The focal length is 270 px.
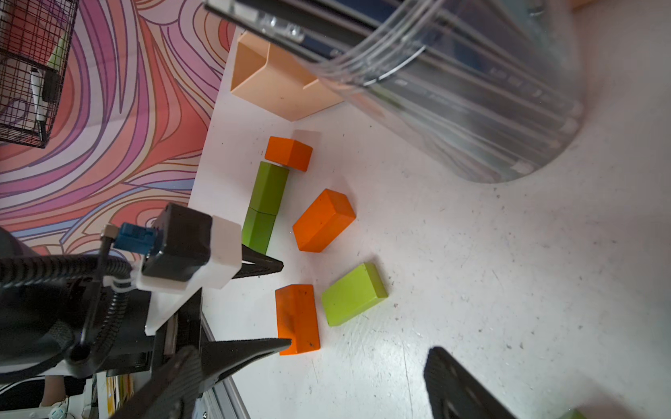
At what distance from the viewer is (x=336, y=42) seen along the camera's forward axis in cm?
8.0

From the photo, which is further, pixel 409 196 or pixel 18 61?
pixel 18 61

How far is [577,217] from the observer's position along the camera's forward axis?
15.8 centimetres

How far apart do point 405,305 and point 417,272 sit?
0.084 feet

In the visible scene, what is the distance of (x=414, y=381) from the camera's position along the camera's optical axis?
20.2 centimetres

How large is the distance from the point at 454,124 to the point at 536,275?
0.103 meters

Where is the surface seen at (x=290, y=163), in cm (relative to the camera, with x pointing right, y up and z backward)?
(-5.5, 5.0, -31.6)

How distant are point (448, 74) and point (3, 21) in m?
0.679

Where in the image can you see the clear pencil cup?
(464, 72)

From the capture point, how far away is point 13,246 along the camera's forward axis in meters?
0.122

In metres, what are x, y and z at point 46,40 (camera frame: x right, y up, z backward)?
(-0.489, 0.267, -0.416)

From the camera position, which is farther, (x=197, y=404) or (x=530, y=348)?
(x=197, y=404)

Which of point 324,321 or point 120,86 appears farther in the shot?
point 120,86

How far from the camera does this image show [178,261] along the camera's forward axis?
0.137 meters

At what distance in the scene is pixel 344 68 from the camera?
9.1 cm

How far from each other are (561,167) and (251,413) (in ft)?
1.260

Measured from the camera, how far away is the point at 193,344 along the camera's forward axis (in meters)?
0.198

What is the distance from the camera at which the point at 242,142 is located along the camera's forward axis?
47.7 centimetres
